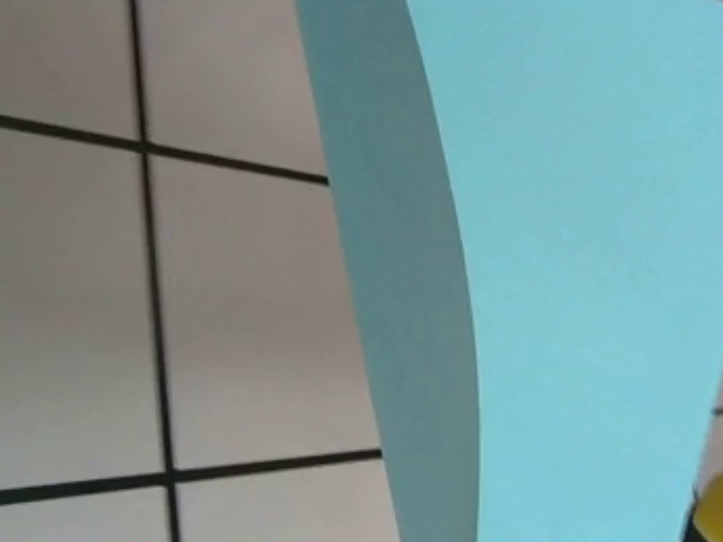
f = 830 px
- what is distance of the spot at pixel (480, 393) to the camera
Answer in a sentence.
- The estimated depth of the spot at pixel (480, 393) from the camera is 105 mm.
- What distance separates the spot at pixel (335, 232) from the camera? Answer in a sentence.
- The z-distance from the camera to the spot at pixel (335, 232) is 306 mm.
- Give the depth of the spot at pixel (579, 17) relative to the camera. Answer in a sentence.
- The spot at pixel (579, 17) appears at a camera distance of 102 mm.
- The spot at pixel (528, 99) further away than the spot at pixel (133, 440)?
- No
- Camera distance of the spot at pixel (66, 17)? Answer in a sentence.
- From where the picture was taken, the spot at pixel (66, 17) is about 259 mm away.
